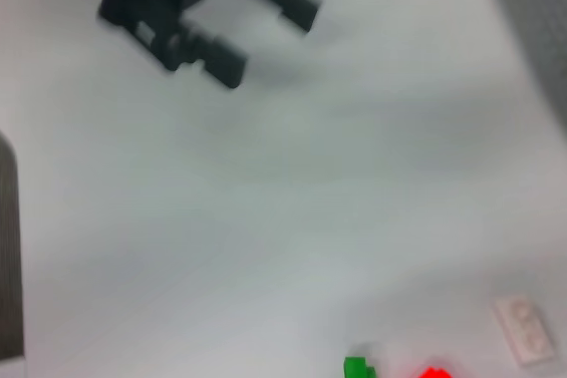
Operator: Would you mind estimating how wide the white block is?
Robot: 0.8 inches
